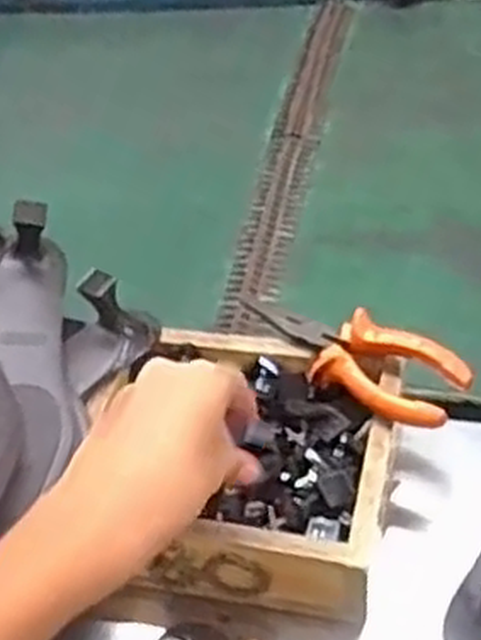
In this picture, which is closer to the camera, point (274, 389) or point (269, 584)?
point (269, 584)

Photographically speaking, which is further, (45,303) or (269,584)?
(45,303)

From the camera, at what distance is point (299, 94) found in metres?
0.93

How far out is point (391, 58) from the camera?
95.7cm

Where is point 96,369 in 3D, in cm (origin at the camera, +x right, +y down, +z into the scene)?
(-8.6, 3.0, 57.7)

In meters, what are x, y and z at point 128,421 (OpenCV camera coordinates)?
(-0.052, 0.047, 0.446)

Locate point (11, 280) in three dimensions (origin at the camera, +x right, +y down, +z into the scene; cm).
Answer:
(-14.3, -2.4, 60.8)

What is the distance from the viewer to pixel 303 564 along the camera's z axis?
497 millimetres

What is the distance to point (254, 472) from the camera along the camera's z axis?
1.695 ft

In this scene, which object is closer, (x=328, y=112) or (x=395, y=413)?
(x=395, y=413)

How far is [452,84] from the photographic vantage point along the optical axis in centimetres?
91.7

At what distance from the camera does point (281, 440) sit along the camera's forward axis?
22.39 inches

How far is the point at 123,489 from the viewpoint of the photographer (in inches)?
16.58

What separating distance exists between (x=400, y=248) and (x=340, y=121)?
174 millimetres

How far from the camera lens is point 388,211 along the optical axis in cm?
80.3

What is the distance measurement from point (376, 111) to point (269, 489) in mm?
462

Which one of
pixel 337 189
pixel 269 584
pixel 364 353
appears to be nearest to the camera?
pixel 269 584

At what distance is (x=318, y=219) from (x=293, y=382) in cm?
25.0

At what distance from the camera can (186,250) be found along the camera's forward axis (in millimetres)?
794

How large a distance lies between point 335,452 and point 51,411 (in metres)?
0.16

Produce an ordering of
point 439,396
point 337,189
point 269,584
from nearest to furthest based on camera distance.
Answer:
point 269,584, point 439,396, point 337,189

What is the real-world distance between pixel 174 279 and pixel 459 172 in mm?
264

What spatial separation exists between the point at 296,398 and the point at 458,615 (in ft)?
0.51
